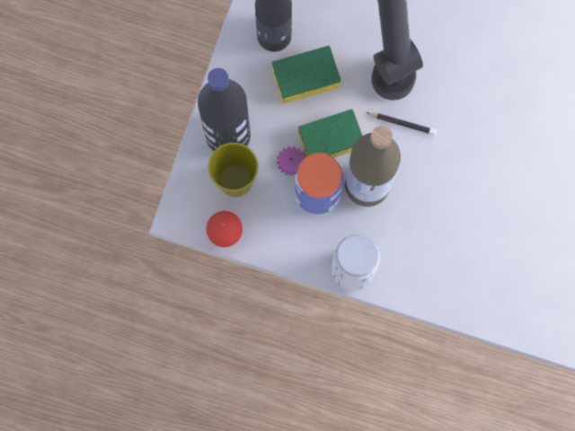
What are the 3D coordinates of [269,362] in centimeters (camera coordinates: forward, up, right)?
(281.3, -35.4, -4.2)

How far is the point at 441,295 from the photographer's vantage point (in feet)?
6.279

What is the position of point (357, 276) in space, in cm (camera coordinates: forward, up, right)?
(178.2, -9.2, 10.6)

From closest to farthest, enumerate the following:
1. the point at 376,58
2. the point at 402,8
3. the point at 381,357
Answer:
1. the point at 402,8
2. the point at 376,58
3. the point at 381,357

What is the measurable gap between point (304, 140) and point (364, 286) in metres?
0.261

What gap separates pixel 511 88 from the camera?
198.7cm

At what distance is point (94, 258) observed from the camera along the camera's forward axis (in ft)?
9.398

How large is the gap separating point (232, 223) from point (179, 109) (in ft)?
3.638

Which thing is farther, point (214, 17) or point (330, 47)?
point (214, 17)

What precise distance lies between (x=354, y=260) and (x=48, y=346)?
4.148 feet

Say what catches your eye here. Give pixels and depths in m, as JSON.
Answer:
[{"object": "pencil", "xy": [403, 123], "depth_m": 1.964}, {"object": "jar", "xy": [318, 183], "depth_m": 1.821}]

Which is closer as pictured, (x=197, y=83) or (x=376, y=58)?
(x=376, y=58)

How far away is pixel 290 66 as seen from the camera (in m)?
1.957

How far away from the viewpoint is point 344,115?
76.48 inches

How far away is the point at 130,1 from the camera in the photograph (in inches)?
118.19

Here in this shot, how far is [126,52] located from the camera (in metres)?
2.974

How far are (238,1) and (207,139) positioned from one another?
10.71 inches

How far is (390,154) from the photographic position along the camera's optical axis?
1.728 m
